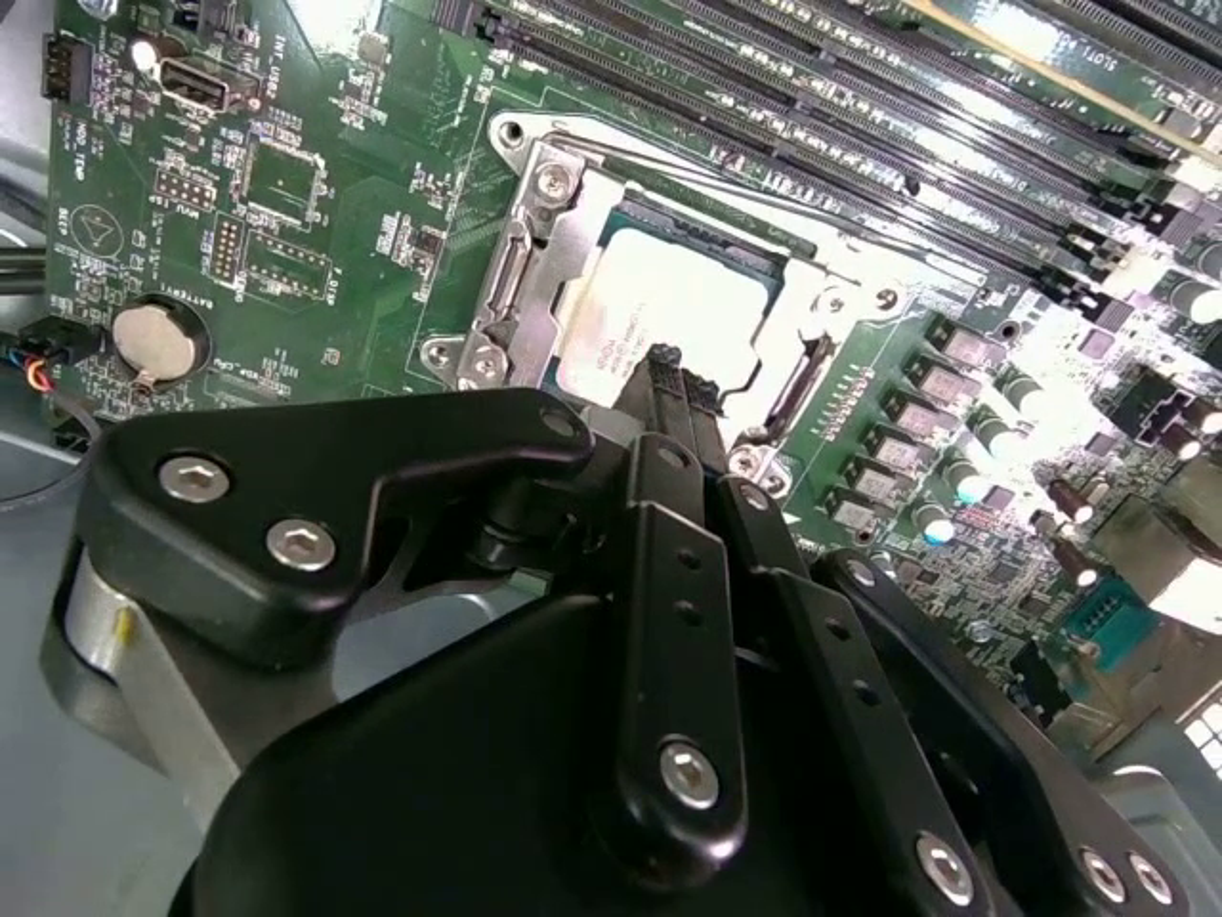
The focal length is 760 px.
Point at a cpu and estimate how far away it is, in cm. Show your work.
Position in the image: (650, 308)
Edge pixels: (576, 301), (755, 367)
Size in pixels = √((755 − 576)² + (367 − 301)²) = 191 px
Actual size ≈ 4.5 cm
Distance from the camera = focal length × actual size / size in pixels = 760 × 4.5 / 191 = 17.9 cm
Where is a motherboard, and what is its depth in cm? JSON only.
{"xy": [289, 191], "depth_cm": 17.2}
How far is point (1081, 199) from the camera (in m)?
0.16
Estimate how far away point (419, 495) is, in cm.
9.2
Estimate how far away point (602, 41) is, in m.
0.15
